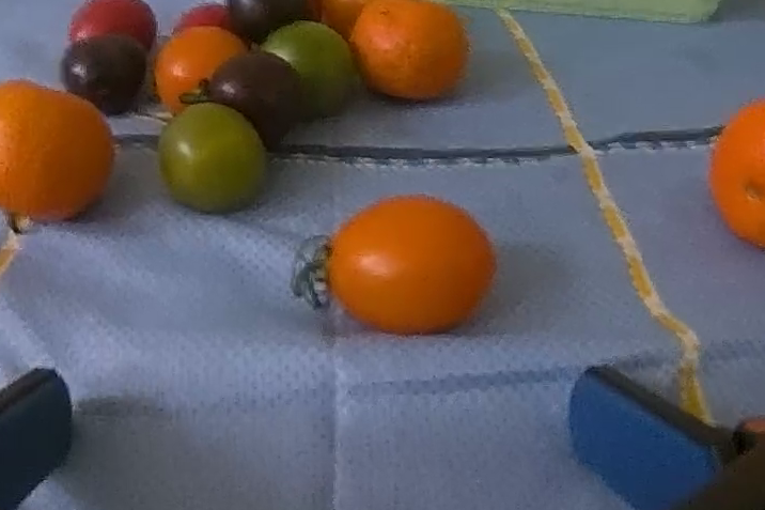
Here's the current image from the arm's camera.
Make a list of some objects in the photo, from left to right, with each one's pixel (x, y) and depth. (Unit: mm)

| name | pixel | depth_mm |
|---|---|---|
| dark purple tomato | [107, 71] | 235 |
| orange tomato | [188, 59] | 225 |
| green tomato | [213, 159] | 191 |
| dark purple tomato | [263, 87] | 208 |
| green tomato | [324, 61] | 229 |
| orange tomato | [406, 264] | 158 |

